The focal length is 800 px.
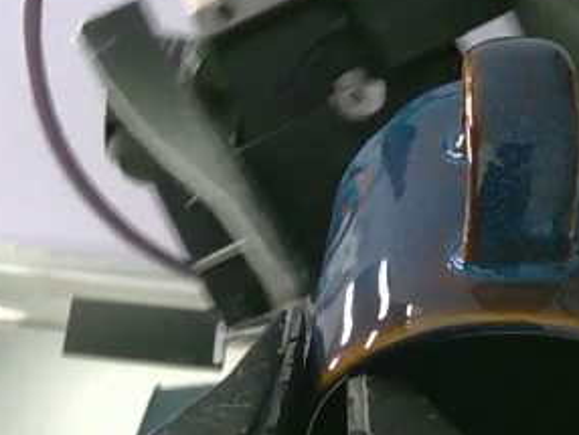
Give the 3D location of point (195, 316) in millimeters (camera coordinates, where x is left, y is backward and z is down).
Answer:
(114, -992, 122)

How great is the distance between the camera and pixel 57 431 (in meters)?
3.174

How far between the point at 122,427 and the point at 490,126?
3.260 m

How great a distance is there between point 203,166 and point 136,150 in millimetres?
131

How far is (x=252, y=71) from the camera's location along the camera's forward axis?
0.255m

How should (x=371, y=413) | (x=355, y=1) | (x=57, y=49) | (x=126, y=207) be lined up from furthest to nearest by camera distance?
1. (x=126, y=207)
2. (x=57, y=49)
3. (x=355, y=1)
4. (x=371, y=413)

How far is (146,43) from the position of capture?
223 mm

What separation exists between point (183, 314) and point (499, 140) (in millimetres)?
912

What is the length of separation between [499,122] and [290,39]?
0.530 ft

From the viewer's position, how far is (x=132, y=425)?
318.3 cm

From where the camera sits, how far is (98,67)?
8.69 inches

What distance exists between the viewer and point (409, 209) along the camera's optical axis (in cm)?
12.8

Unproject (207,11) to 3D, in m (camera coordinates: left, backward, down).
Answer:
(0.025, -0.248, -0.064)

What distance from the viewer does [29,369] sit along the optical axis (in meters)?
3.430

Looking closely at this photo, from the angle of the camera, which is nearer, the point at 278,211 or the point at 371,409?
the point at 371,409

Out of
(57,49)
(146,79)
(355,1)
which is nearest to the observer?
(146,79)

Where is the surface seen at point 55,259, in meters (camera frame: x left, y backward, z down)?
(0.248, -0.871, 0.045)

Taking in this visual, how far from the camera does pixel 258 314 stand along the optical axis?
22.6cm

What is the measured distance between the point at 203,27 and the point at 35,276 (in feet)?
2.195

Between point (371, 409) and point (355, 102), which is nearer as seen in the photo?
point (371, 409)

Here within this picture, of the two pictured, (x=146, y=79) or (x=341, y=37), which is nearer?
(x=146, y=79)

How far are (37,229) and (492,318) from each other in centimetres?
81.8

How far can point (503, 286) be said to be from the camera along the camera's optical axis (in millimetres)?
106
